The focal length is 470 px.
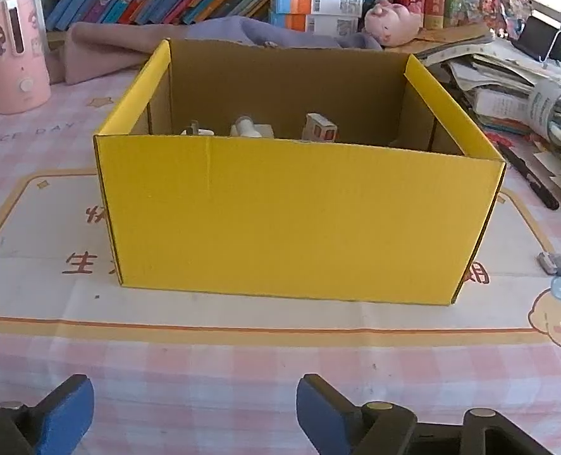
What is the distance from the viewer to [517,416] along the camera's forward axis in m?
0.29

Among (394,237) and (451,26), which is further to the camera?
(451,26)

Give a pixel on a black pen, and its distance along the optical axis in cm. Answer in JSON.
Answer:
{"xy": [536, 181], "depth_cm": 48.2}

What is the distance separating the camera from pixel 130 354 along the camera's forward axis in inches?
10.63

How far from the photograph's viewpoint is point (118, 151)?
247 mm

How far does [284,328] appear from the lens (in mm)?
298

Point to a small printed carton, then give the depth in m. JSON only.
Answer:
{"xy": [319, 125], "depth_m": 0.415}

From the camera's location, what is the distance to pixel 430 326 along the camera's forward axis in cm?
31.0

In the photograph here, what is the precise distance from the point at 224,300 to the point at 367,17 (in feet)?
1.88

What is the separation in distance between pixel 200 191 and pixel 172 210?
0.073 ft

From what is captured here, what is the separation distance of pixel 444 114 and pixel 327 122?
0.378 ft

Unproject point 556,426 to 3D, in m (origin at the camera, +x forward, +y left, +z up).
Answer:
(0.305, -0.228, -0.146)

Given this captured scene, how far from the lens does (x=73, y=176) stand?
1.398 ft

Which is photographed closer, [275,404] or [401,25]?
[275,404]

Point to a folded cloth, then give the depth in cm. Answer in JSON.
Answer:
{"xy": [114, 52], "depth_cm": 65.4}

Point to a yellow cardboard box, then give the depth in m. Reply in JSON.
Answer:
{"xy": [297, 216], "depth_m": 0.276}

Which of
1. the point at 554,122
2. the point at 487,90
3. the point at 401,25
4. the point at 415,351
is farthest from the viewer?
the point at 401,25

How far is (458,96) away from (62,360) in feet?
2.14

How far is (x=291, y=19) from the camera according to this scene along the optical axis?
2.352 ft

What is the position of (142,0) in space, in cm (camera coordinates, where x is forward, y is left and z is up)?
(74.0, 22.4, 40.5)

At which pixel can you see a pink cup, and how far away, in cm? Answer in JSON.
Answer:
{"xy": [12, 52], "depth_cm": 50.1}

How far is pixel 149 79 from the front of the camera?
348 millimetres
